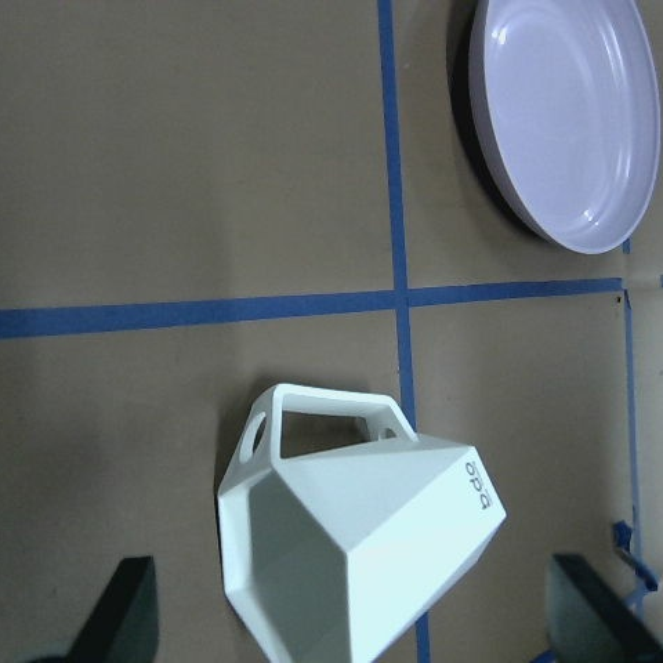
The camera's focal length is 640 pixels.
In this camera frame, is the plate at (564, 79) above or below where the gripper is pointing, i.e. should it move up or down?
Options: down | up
up
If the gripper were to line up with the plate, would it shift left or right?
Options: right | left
right
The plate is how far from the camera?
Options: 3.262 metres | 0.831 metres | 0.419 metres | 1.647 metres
0.419 metres
